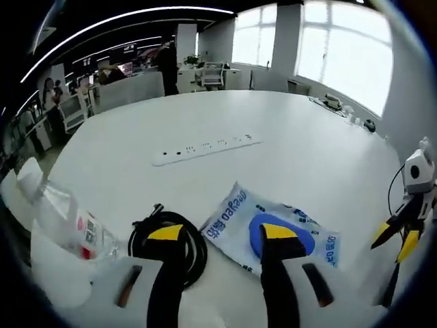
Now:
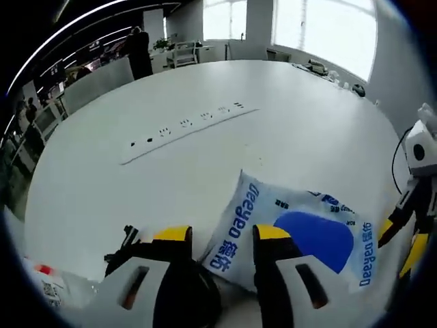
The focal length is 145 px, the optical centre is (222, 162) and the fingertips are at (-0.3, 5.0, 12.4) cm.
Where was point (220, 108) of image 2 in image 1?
[233, 137]
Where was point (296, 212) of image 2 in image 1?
[269, 214]
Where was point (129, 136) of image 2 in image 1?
[159, 146]
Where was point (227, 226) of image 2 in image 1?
[221, 212]
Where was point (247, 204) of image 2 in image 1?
[236, 202]
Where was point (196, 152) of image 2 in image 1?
[211, 167]
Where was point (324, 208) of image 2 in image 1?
[294, 218]
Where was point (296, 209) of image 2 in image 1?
[270, 213]
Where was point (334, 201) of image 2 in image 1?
[303, 215]
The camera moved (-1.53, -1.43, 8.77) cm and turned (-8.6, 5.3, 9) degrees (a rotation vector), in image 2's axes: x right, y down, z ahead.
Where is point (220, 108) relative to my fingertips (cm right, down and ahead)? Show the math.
Same point in image 1: (233, 137)
Lens distortion: small
Without the rotation = (233, 137) rotated by (8.6, -5.3, -9) degrees = (214, 114)
Shift in x = 214 - 220 = -6 px, too small to triangulate
Depth by eye ≈ 28.8 cm
Right of the camera ≈ -0.6 cm
Down from the camera ≈ -11.4 cm
From the fingertips = (right, down, depth) - fingertips = (-0.6, -11.4, 28.8) - (-0.3, 5.0, 12.4) = (-0.3, -16.4, 16.4) cm
If I closed now, would that point be between the fingertips? no
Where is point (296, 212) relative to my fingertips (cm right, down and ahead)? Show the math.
Same point in image 1: (269, 214)
Lens distortion: too large to triangulate
Depth by eye ≈ 13.1 cm
Right of the camera ≈ 7.7 cm
Down from the camera ≈ 5.2 cm
From the fingertips = (right, down, depth) - fingertips = (7.7, 5.2, 13.1) - (-0.3, 5.0, 12.4) = (8.0, 0.2, 0.7) cm
If I closed now, would that point be between the fingertips? no
